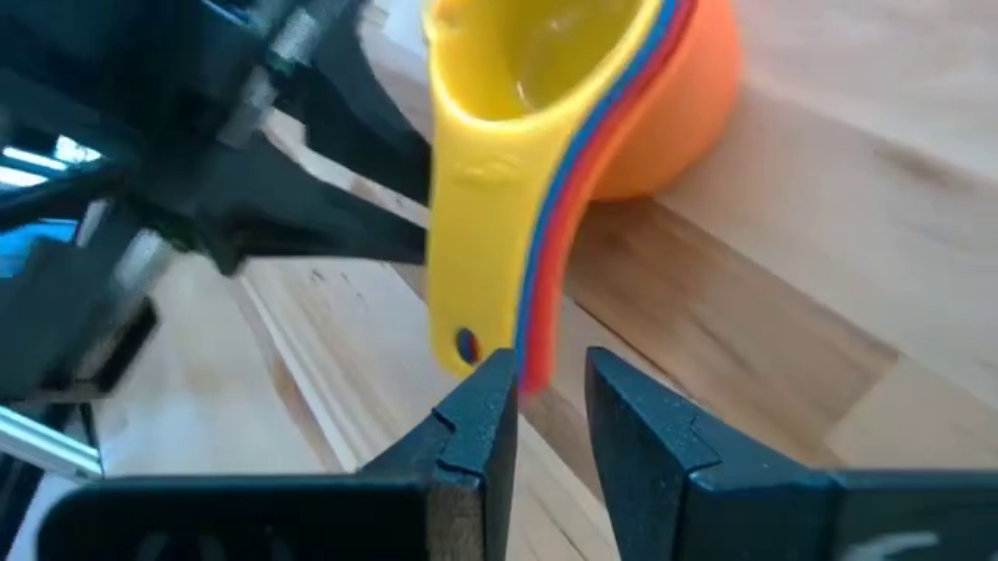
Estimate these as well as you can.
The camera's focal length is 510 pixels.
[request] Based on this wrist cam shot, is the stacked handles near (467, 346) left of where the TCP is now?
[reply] Yes
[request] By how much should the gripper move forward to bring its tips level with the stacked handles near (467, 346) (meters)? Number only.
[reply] 0.026
